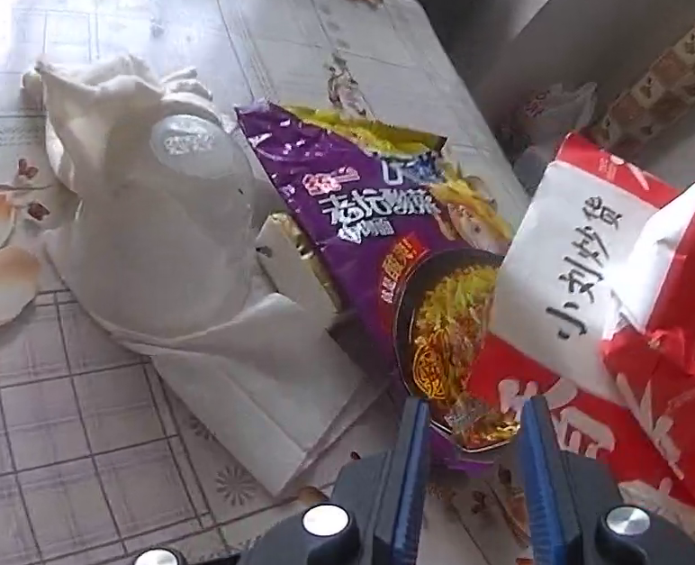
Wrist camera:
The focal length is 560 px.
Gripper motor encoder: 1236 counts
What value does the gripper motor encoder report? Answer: The gripper motor encoder reports 1236 counts.
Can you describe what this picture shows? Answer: A robot gripper points toward a purple noodle packet, a red and white paper bag and a crumpled white bag on a table with a patterned cover.
Guess how far point (334,296) is from the lens. (Unit: inches) Answer: 8.8
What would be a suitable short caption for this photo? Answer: Food packaging on a patterned tablecloth
Which object lies further away from the lens, the table at (44,445) or point (583,520)? Answer: table at (44,445)
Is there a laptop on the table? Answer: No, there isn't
Am I right that point (58,462) is closer to the camera than point (435,517), or not? Return a boolean. Answer: True
